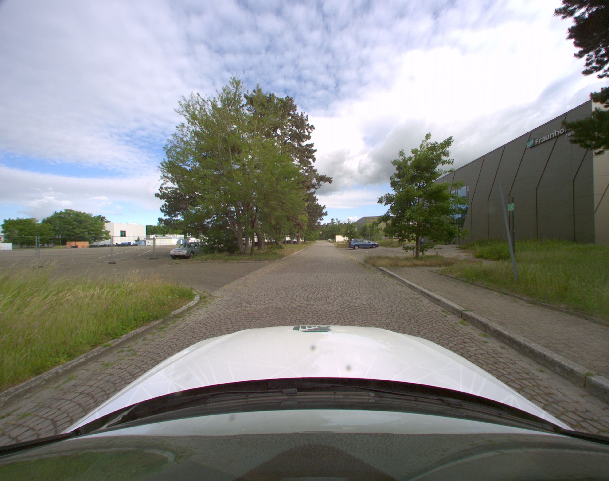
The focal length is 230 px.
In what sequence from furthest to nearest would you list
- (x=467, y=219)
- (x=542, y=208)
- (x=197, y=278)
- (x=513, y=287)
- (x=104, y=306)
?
1. (x=467, y=219)
2. (x=542, y=208)
3. (x=197, y=278)
4. (x=513, y=287)
5. (x=104, y=306)

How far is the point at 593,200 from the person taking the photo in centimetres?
1498

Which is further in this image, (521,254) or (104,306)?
(521,254)

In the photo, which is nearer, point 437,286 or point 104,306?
point 104,306

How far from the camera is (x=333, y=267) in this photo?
40.8 ft

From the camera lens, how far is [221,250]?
1921 cm

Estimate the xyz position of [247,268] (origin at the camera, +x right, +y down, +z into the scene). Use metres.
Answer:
(-3.58, 1.67, 13.23)

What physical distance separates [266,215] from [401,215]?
9834mm

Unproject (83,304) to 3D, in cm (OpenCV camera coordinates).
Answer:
(-398, 114, 402)

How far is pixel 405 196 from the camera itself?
12361 millimetres

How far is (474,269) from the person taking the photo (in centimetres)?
754

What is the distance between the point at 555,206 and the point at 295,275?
69.8 feet

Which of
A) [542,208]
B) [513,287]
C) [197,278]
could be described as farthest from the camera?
[542,208]

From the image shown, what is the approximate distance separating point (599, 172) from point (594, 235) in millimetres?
4076

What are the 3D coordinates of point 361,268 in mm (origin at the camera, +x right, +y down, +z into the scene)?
(2775, 1532, 11928)

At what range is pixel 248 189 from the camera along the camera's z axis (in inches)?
573

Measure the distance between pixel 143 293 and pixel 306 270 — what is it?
7.25 metres

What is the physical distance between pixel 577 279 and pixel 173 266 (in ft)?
62.3

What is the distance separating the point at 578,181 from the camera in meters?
15.8

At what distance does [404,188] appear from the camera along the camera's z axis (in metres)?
12.9

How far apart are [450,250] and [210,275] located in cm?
2094

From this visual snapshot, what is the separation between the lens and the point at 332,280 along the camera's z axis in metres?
8.54

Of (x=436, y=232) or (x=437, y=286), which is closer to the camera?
(x=437, y=286)
